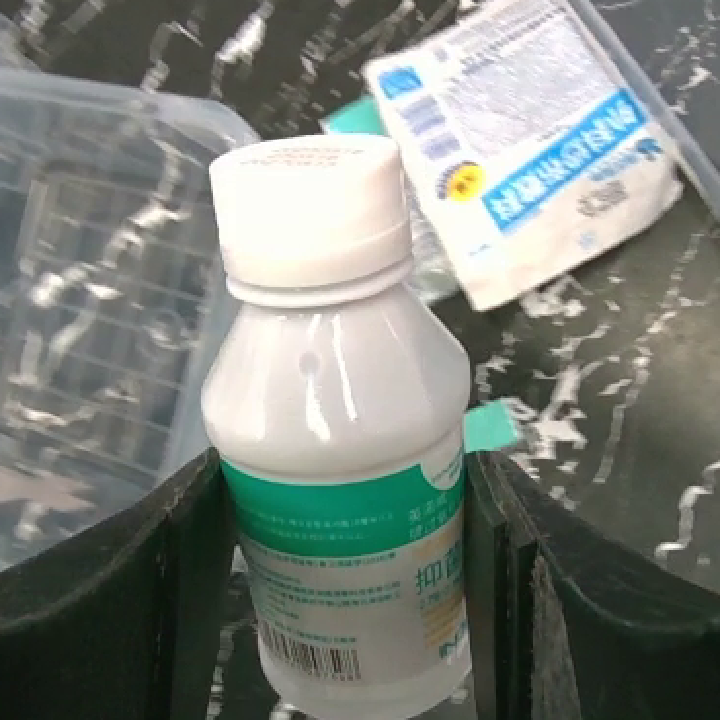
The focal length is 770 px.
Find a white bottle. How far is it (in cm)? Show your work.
Position in the image: (338, 387)
Endpoints: (207, 430), (461, 430)
Size in the image = 461 - 207 = 254 px
Actual size: about 4.0 cm
Distance = focal length * actual size / size in the image = 770 * 4.0 / 254 = 12.1 cm
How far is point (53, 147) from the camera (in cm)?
39.8
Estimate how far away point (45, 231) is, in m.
0.397
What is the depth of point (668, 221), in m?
0.299
